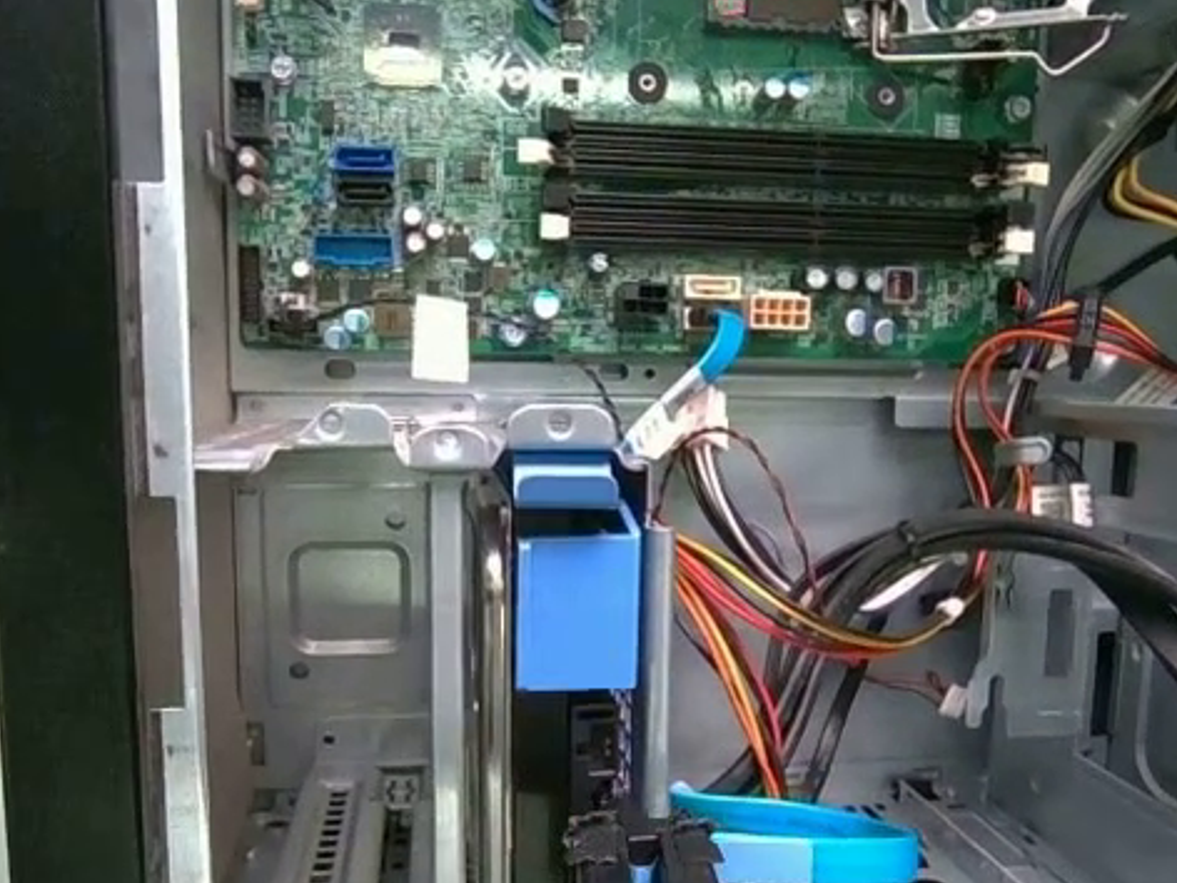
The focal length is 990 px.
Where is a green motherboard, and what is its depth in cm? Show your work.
Location: (599, 115)
Endpoints: (230, 127), (1031, 127)
Apparent size = 1031 − 230 = 801 px
Actual size ≈ 24.0 cm
Depth = focal length × actual size ÷ apparent size = 990 × 24.0 ÷ 801 = 29.7 cm
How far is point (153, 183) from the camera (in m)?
0.137
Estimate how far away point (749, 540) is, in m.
0.291
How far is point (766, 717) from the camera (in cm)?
26.5
